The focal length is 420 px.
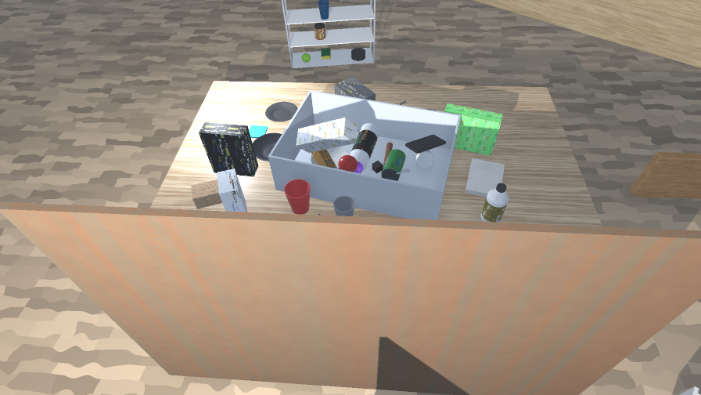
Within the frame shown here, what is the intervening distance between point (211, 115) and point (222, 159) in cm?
40.4

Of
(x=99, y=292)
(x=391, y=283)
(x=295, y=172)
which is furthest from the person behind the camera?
(x=295, y=172)

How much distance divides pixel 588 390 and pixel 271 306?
1.336m

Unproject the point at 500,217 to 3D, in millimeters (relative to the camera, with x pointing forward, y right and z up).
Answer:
(1406, 502, -67)

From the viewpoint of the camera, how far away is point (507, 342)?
1256 mm

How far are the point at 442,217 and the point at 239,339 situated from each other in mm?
799

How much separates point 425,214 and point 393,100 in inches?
27.63

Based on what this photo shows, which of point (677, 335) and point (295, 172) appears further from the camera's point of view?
point (677, 335)

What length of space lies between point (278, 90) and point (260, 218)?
1230 mm

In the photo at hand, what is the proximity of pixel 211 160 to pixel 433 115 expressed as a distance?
851 millimetres

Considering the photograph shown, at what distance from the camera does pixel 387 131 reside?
5.600ft

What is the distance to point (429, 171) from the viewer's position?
159.9 centimetres

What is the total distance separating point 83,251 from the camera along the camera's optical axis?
1039 mm

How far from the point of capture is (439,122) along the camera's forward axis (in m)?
1.599

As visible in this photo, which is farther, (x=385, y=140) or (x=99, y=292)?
(x=385, y=140)

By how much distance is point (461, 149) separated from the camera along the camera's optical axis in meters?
1.676

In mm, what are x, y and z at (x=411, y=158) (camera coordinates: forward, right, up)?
(1647, 238, 152)

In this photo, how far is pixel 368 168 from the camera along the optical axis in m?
1.620

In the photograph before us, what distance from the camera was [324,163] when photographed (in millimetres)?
1507

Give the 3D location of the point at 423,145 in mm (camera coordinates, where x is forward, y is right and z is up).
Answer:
(1511, 263, 187)

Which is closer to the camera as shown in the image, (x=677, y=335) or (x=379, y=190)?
(x=379, y=190)

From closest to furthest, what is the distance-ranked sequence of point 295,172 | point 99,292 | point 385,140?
1. point 99,292
2. point 295,172
3. point 385,140

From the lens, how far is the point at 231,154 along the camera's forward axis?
5.038 feet
